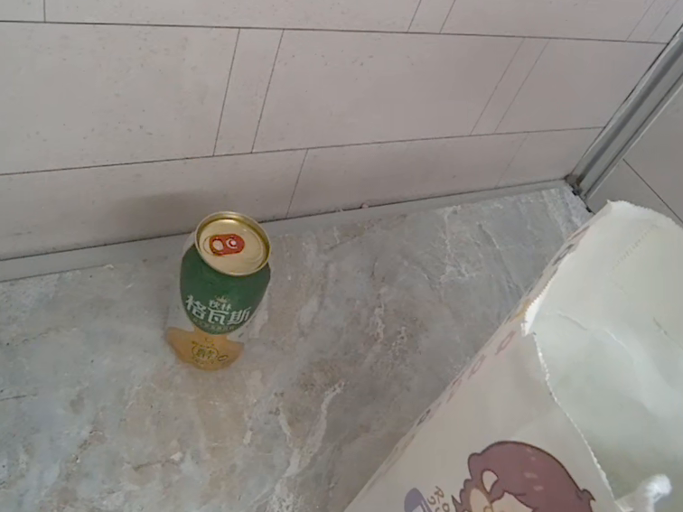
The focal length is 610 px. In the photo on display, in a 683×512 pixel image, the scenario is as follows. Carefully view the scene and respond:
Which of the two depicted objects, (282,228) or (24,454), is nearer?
(24,454)

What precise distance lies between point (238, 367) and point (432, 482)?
212 millimetres

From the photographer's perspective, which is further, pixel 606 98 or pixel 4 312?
pixel 606 98

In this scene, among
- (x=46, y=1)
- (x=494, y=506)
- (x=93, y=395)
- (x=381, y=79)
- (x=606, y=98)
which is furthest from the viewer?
(x=606, y=98)

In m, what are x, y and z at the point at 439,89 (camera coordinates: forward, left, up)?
(0.618, -0.100, 0.160)

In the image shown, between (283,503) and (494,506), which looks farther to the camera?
(283,503)

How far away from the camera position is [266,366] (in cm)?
50.7

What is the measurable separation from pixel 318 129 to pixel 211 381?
9.45 inches

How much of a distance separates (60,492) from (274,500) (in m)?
0.144

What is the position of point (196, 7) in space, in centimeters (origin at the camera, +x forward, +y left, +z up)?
(42.4, 10.5, 16.7)

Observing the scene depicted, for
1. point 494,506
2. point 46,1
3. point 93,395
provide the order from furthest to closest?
point 93,395
point 46,1
point 494,506

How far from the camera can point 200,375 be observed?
484 mm

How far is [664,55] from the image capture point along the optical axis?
2.478 ft

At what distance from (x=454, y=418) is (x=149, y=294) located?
295 mm

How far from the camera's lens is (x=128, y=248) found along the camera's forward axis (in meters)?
0.532

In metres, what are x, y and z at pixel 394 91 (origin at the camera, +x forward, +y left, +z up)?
(0.587, -0.051, 0.151)

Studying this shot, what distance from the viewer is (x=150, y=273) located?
52.4 cm

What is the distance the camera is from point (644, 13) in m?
0.681

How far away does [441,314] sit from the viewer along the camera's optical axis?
0.608 metres

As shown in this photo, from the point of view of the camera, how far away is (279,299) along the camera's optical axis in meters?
0.554

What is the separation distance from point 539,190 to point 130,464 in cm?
59.5

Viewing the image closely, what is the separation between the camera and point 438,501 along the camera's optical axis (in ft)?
1.105

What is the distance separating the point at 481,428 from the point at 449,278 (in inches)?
13.58
